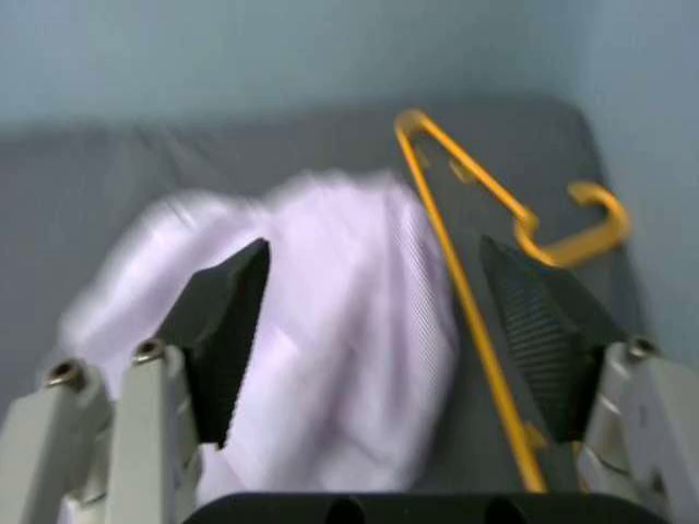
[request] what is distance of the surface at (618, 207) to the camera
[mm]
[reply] 407 mm
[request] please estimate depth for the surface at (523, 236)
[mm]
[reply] 401 mm
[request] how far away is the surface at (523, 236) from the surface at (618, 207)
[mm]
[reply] 117 mm
